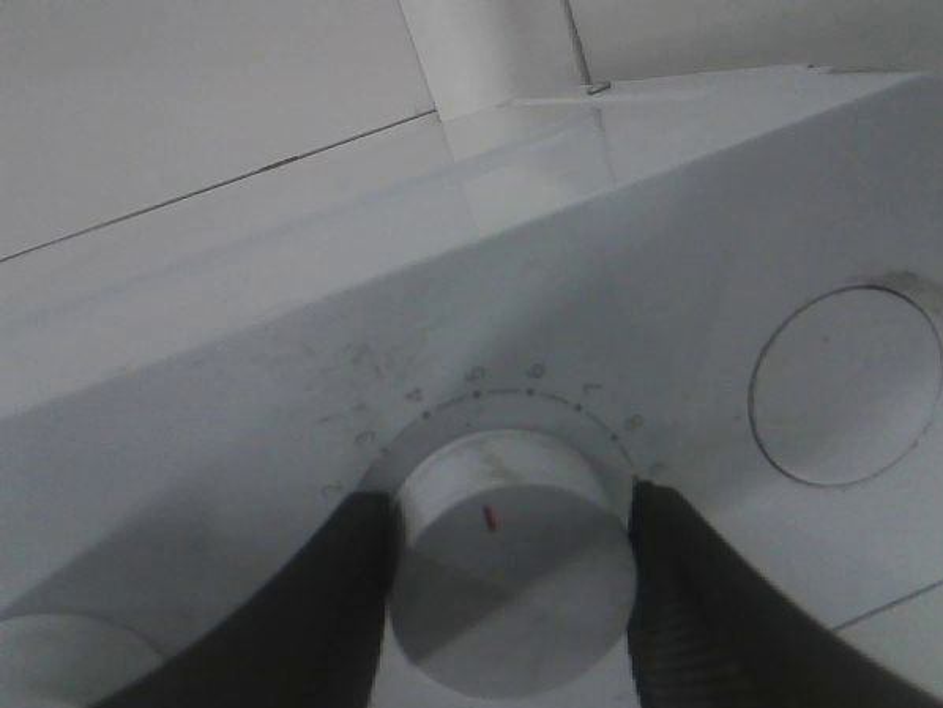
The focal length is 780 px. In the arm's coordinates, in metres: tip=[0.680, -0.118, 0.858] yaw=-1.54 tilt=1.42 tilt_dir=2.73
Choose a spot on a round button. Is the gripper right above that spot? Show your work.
Round button: pixel (846, 385)
Where the gripper would land: (506, 551)
Gap right in the image ≈ -0.006 m (measured in the arm's xy plane; from this camera angle, the point appears right of the landing spot)
Gap up in the image ≈ -0.011 m (measured in the arm's xy plane; from this camera angle, the point appears above the landing spot)
Image right, in the arm's axes = (cos(yaw), sin(yaw)) = (cos(-1.54), sin(-1.54)) = (0.031, -1.000)
Image up, in the arm's axes = (-sin(yaw), cos(yaw)) = (1.000, 0.031)
Move = gap right * image right + gap up * image up = -0.006 * (0.031, -1.000) + (-0.011) * (1.000, 0.031) = (-0.011, 0.006) m
Goal = tip + move = (0.680, -0.118) + (-0.011, 0.006) = (0.669, -0.112) m
Length of the move = sqrt((-0.011)^2 + 0.006^2) = 0.013 m
Lined up (within 0.02 m)? 0.013 < 0.02, so yes
